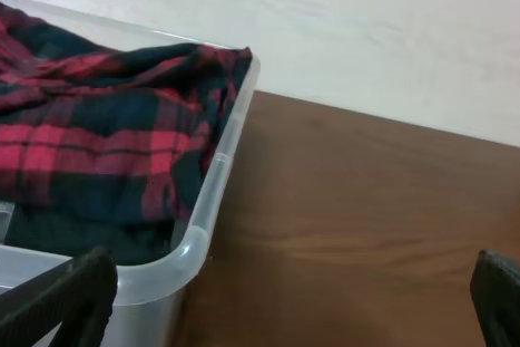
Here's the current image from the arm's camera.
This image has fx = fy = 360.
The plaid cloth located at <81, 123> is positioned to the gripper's left.
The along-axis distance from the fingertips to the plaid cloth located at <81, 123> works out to 0.122 meters.
